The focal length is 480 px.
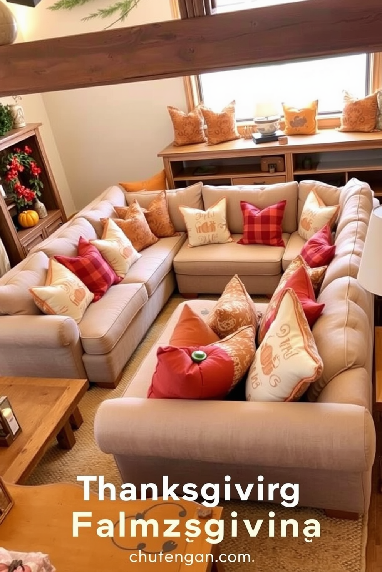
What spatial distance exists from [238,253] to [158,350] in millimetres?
1821

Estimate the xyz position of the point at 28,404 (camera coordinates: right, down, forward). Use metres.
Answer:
(-0.83, 0.61, 2.48)

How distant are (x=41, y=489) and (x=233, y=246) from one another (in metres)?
2.26

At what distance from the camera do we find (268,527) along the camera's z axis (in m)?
2.05

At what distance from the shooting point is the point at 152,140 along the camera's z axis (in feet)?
17.1

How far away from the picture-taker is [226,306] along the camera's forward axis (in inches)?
92.0

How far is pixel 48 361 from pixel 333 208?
81.2 inches

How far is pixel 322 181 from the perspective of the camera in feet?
15.5

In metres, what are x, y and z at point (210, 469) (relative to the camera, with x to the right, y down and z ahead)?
(0.08, 0.77, 2.03)

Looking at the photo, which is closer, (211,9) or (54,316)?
(211,9)

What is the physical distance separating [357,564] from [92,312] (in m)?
1.96

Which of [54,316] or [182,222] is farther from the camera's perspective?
[182,222]

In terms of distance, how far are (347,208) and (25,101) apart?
363 cm

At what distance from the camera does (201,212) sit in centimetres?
374

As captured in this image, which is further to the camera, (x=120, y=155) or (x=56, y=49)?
(x=120, y=155)

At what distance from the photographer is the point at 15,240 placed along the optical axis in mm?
4168

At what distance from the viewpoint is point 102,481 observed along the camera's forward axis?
235 cm

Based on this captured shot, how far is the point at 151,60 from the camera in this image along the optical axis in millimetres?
1799

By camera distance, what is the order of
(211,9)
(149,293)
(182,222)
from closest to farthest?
(211,9), (149,293), (182,222)

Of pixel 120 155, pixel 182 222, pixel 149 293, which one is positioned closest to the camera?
pixel 149 293

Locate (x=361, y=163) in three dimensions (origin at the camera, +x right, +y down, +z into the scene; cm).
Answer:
(155, -112, 440)

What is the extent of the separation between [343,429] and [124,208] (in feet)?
8.96

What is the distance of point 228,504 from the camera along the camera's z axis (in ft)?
7.14
